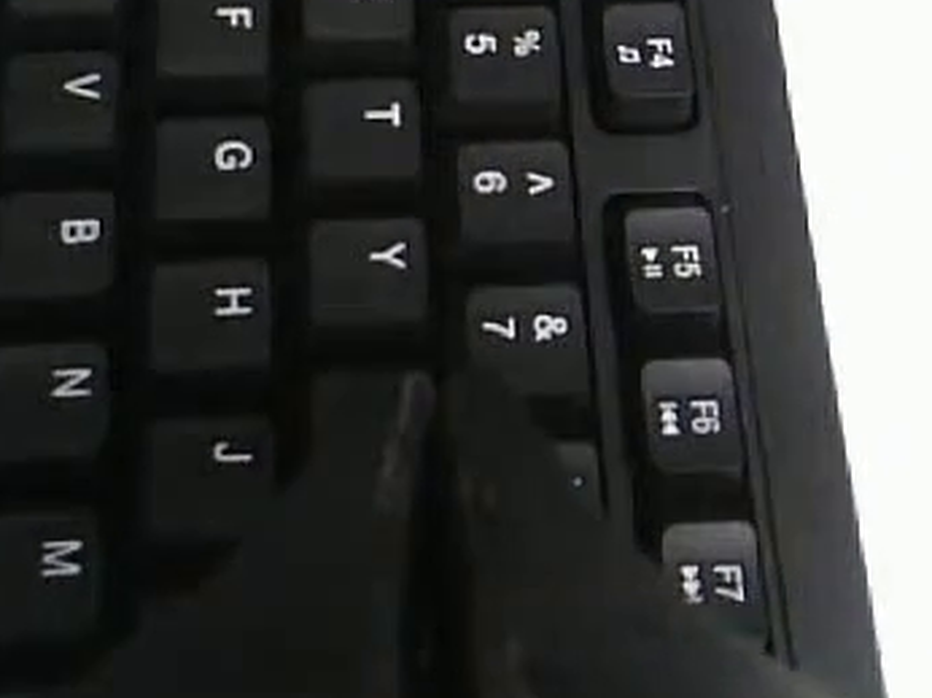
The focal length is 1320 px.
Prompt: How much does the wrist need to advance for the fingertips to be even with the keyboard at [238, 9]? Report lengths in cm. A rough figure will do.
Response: 7

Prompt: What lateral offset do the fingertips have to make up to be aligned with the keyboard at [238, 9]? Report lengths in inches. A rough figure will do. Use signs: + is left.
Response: 1

